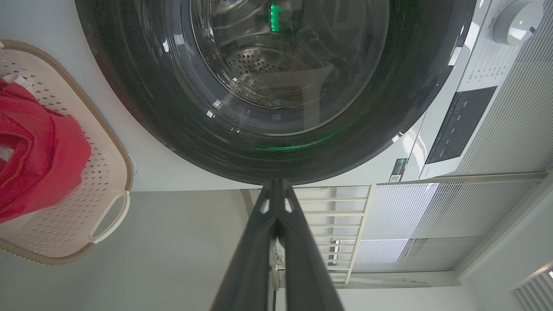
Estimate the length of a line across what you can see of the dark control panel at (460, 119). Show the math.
Actual size ≈ 15.2 cm
Edges: (439, 161), (476, 89)
Size in pixels = sqrt((476 - 439)^2 + (161 - 89)^2) = 81 px
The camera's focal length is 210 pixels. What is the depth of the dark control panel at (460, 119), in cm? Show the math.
Depth = focal length * actual size / size in pixels = 210 * 15.2 / 81 = 39.4 cm
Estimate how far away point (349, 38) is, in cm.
30.1
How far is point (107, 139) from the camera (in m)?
0.38
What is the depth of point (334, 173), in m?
0.38
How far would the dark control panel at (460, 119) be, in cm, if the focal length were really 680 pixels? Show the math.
Depth = focal length * actual size / size in pixels = 680 * 15.2 / 81 = 127.6 cm
